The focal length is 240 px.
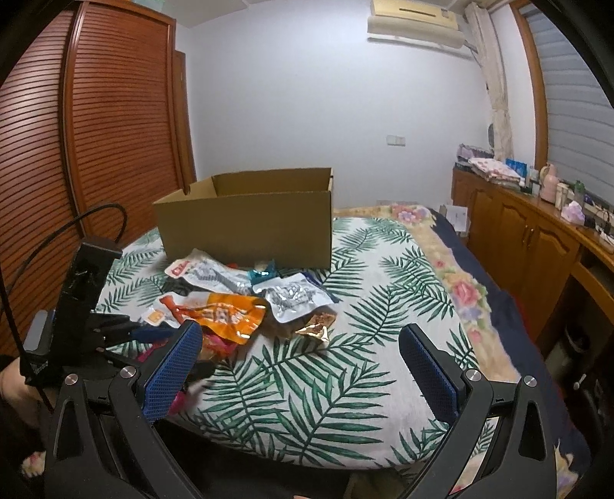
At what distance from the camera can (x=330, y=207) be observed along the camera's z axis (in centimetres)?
31.8

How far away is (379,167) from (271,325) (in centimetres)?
207.1

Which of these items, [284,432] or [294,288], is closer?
[284,432]

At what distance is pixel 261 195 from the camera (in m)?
0.32

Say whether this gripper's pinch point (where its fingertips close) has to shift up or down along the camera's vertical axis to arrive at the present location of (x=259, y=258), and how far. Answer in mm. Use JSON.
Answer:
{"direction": "up", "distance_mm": 31}

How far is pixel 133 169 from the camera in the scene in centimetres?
85.3

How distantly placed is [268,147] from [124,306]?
6.750 feet

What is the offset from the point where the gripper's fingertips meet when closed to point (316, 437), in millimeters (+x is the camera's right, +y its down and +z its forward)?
(12, 111, 20)

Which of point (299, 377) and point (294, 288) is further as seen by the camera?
point (294, 288)

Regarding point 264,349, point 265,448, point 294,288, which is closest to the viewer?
point 265,448

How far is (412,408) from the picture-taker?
156 mm

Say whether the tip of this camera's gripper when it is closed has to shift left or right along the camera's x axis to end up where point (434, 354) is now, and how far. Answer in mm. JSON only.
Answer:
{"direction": "right", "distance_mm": 53}

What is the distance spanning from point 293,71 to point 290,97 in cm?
26.3

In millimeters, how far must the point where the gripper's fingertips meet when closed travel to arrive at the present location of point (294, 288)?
136

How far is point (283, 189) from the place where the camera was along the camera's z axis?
1.784ft

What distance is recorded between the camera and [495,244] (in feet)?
4.02

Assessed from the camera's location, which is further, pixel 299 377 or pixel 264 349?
pixel 264 349

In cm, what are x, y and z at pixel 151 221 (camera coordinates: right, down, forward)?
(-76.5, -17.1, 102.4)

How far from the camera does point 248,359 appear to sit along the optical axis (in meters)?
0.22

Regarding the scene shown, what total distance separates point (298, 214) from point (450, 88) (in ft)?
7.59

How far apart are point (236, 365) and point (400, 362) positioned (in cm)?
16.6

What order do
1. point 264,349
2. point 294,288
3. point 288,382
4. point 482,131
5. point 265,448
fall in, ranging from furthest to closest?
point 482,131 → point 294,288 → point 264,349 → point 288,382 → point 265,448

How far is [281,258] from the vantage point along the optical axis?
0.37 m

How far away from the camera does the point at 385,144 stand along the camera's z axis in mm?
1863

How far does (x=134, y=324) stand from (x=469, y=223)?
2.16 metres

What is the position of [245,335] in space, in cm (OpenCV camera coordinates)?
(-5.5, 8.1, 22.3)

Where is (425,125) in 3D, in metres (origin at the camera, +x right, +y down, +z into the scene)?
(1.123, -1.173, 1.690)
